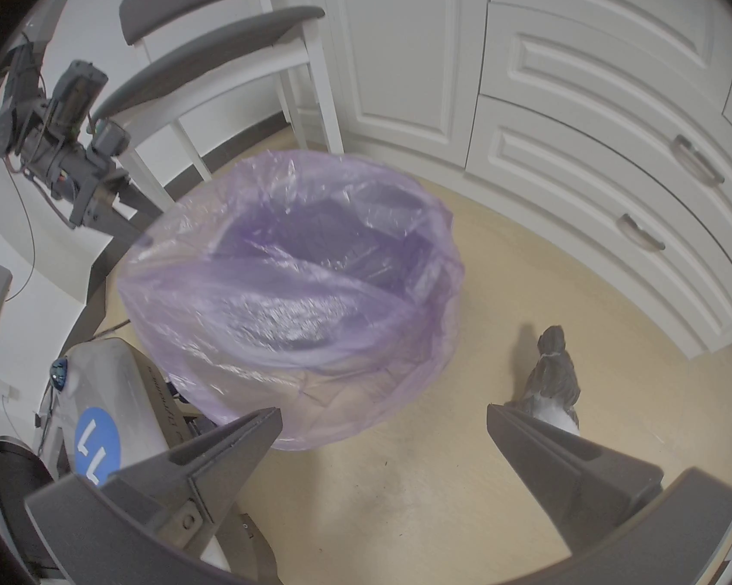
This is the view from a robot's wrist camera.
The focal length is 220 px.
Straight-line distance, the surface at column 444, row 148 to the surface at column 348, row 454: six hundred forty-six millimetres.
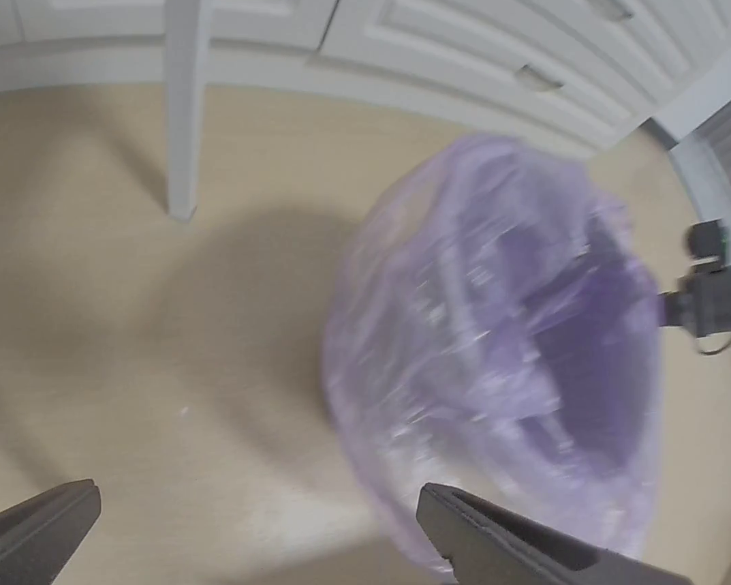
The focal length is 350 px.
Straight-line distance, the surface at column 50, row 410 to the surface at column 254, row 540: two hundred thirty-six millimetres.
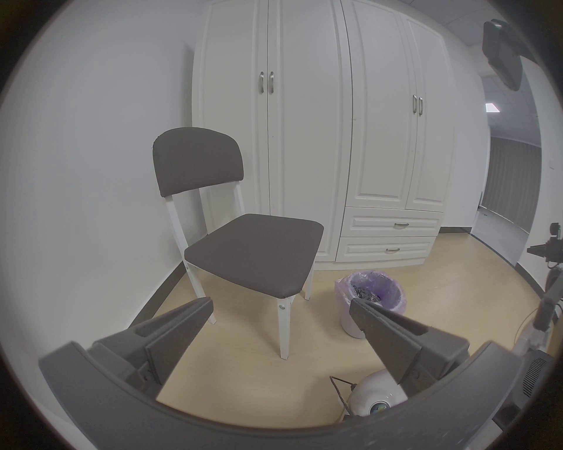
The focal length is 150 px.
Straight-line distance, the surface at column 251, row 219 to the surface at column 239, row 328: five hundred one millimetres.
